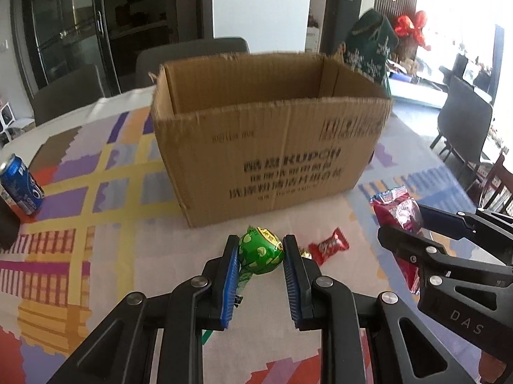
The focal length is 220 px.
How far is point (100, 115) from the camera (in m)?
0.445
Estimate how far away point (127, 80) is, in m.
2.414
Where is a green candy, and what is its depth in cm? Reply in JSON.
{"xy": [260, 254], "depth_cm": 10.2}
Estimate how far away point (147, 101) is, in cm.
47.3
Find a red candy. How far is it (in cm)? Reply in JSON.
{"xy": [321, 251], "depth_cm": 22.3}
